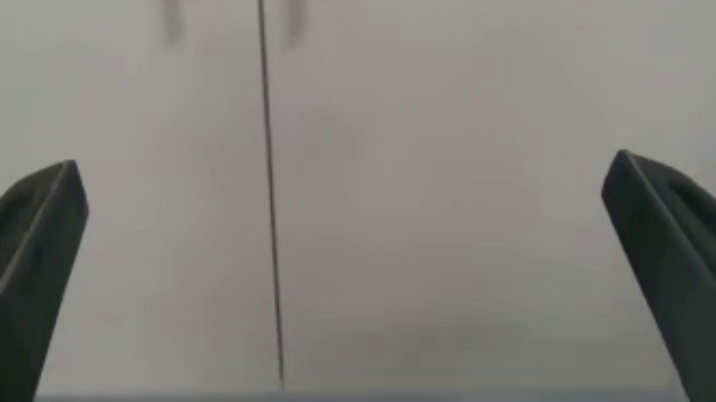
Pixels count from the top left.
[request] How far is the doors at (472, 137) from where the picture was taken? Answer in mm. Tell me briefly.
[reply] The doors at (472, 137) lies at roughly 483 mm from the camera.
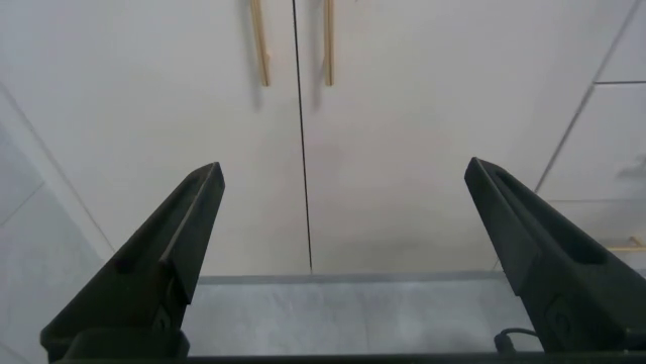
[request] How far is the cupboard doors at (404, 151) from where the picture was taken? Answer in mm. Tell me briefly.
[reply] The cupboard doors at (404, 151) lies at roughly 461 mm from the camera.
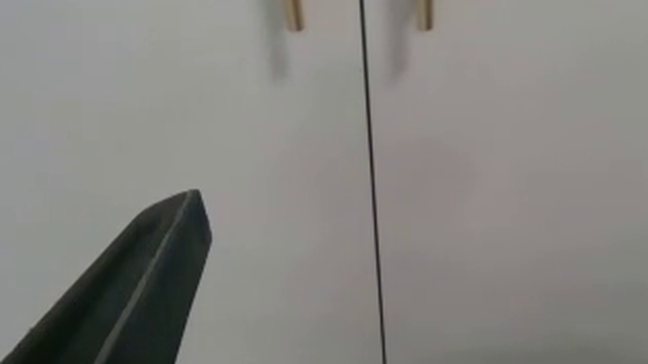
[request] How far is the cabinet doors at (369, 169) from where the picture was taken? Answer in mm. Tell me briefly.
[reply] The cabinet doors at (369, 169) lies at roughly 460 mm from the camera.
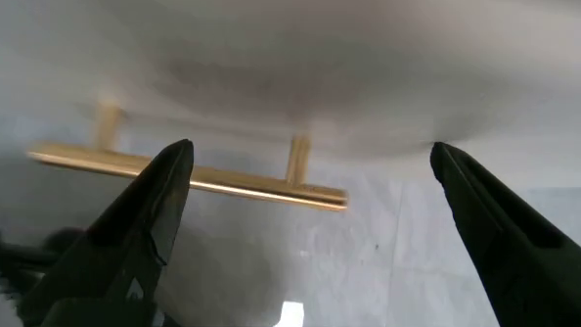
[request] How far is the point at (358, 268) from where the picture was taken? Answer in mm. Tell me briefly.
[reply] The point at (358, 268) lies at roughly 530 mm from the camera.
